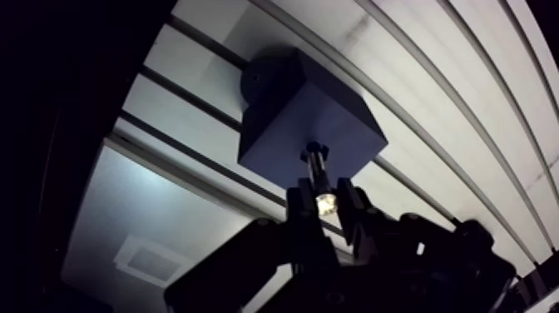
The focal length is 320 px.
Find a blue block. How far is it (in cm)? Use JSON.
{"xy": [305, 109], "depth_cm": 19.2}
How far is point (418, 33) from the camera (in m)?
0.227
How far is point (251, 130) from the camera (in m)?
0.223
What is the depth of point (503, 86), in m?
0.259
